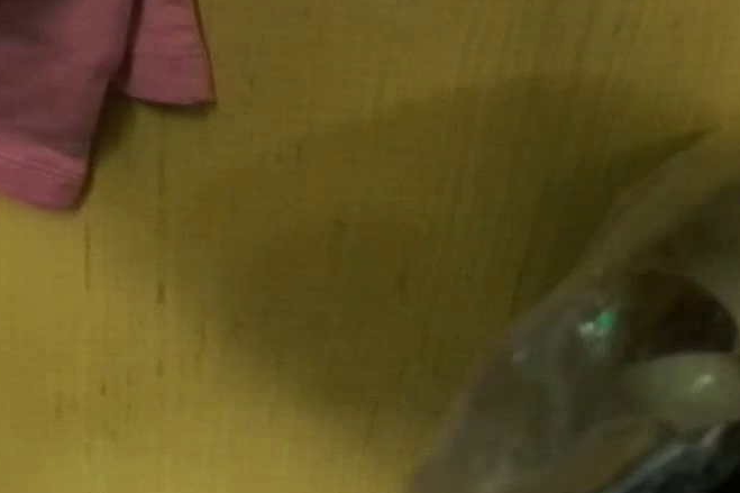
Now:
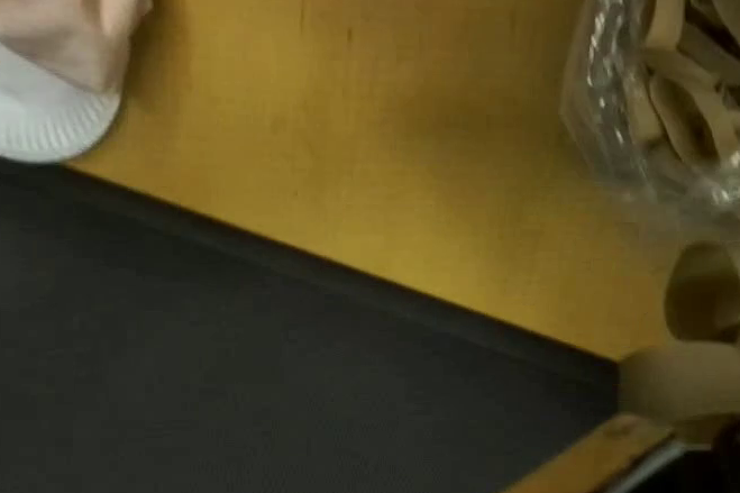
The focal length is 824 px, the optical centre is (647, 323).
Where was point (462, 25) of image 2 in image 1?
[323, 282]
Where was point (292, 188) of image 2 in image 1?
[88, 483]
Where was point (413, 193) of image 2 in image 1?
out of view
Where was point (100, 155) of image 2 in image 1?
out of view
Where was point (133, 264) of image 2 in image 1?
out of view
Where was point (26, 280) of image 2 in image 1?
out of view
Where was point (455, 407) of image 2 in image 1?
out of view
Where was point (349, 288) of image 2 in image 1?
out of view
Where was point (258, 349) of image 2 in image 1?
out of view
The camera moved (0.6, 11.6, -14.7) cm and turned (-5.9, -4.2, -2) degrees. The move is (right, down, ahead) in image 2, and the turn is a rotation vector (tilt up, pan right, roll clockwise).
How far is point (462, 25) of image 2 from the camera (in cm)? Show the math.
In image 1: (323, 282)
Lens distortion: small
With the camera's turn undone = (323, 282) rotated by (5.9, 4.2, 2) degrees = (391, 188)
Parallax in y = 188 - 25 = 163 px
Pixels from centre = 188 - 323 = -135 px
Depth = (focal length · move down - pixels from centre · move ahead) / parallax = (824 · 11.6 - (-135) · (-14.7)) / 163 = (9558.4 - 1984.5) / 163 = 7573.9 / 163 = 46.5 cm
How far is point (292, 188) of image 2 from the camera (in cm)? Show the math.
In image 1: (88, 483)
Lens distortion: small
With the camera's turn undone = (88, 483) rotated by (5.9, 4.2, 2) degrees = (175, 374)
Parallax in y = 374 - 188 = 186 px
Pixels from centre = 374 - 323 = 51 px
Depth = (focal length · move down - pixels from centre · move ahead) / parallax = (824 · 11.6 - 51 · (-14.7)) / 186 = (9558.4 - (-749.7)) / 186 = 10308.1 / 186 = 55.4 cm
